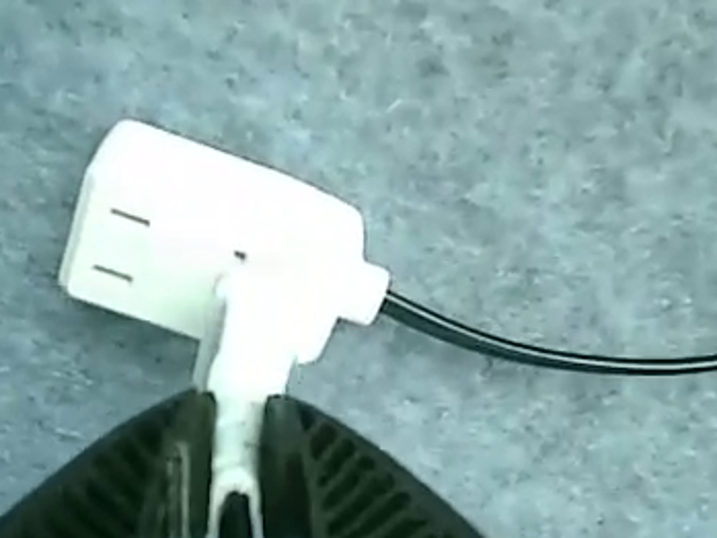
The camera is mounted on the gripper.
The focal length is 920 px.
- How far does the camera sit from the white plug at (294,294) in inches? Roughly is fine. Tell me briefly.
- The depth of the white plug at (294,294) is 6 inches.
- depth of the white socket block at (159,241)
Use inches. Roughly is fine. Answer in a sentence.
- The depth at the white socket block at (159,241) is 6 inches.
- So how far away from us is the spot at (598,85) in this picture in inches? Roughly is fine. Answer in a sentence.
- The spot at (598,85) has a depth from the camera of 6 inches.
